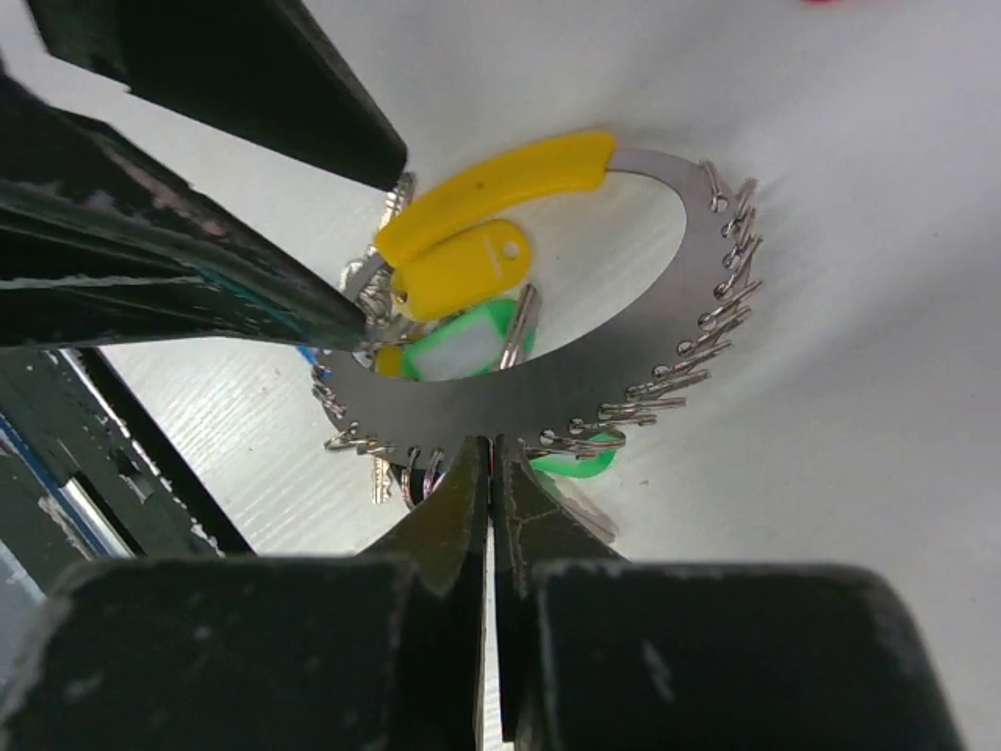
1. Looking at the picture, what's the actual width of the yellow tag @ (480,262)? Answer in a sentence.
To grasp the yellow tag @ (480,262), the gripper must open about 2.2 cm.
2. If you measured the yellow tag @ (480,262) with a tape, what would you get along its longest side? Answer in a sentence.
The physical length of the yellow tag @ (480,262) comes to roughly 4.5 cm.
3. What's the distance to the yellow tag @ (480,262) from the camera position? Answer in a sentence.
The yellow tag @ (480,262) lies at roughly 18.8 cm from the camera.
